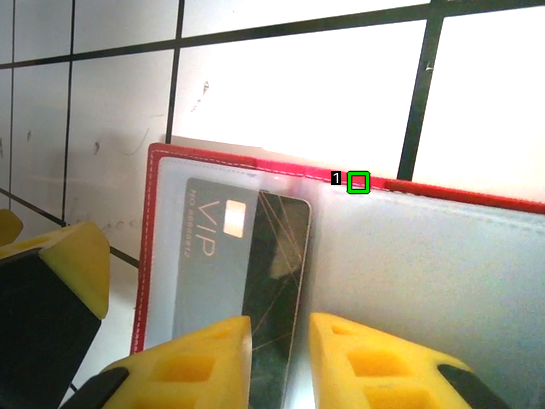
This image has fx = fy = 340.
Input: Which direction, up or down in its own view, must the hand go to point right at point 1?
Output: up
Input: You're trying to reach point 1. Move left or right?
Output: right
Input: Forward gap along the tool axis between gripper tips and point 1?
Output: about 0.017 m
